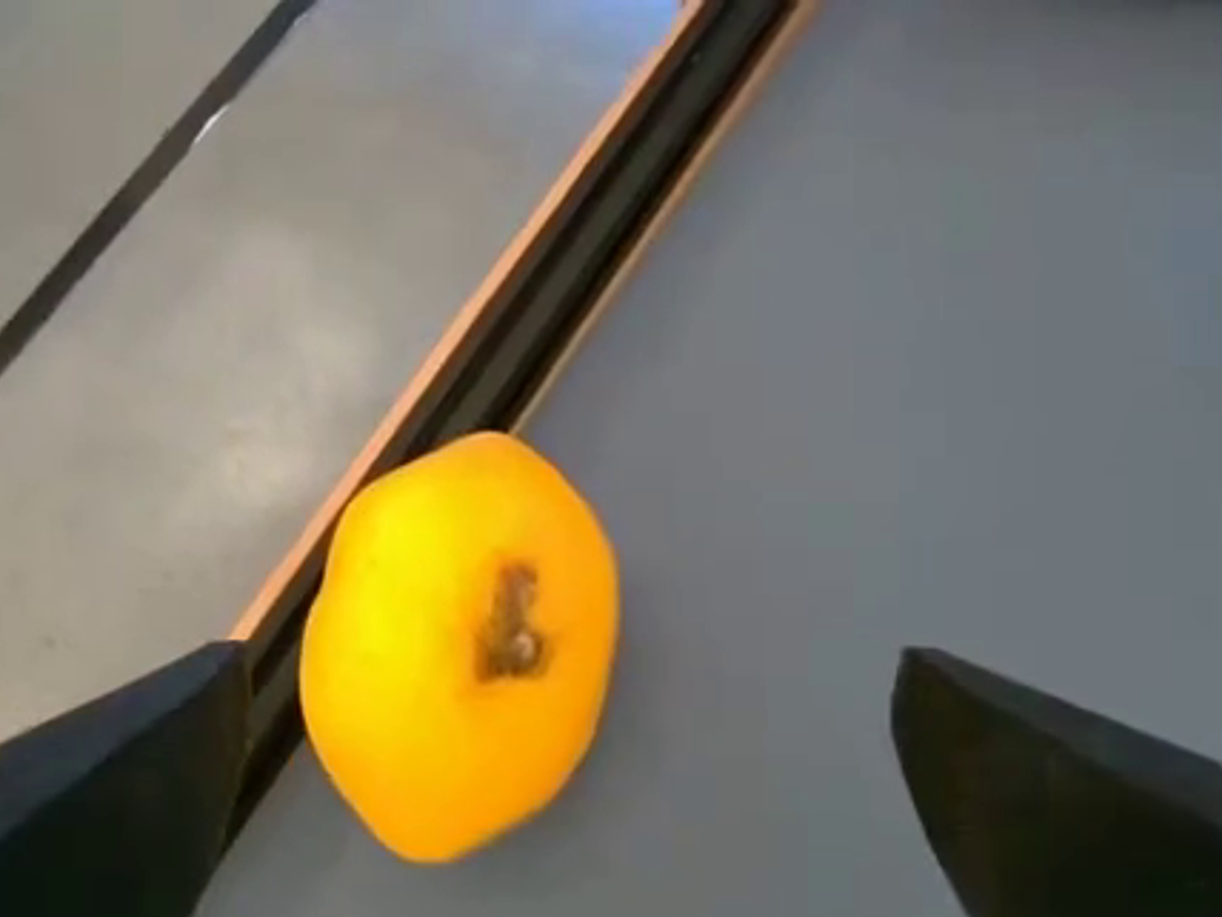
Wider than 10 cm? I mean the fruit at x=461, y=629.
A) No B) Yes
A)
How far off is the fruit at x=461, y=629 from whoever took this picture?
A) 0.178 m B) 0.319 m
A)
